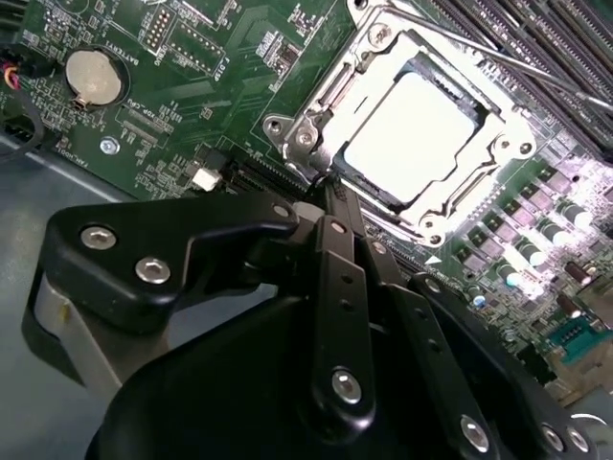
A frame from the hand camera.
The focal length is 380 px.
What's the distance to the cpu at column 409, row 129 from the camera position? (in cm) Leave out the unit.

15.4

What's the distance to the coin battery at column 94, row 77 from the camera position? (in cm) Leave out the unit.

14.3

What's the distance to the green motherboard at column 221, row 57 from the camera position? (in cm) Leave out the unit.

14.7

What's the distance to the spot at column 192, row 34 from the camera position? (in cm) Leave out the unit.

14.3

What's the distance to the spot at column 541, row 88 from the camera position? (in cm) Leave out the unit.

15.5

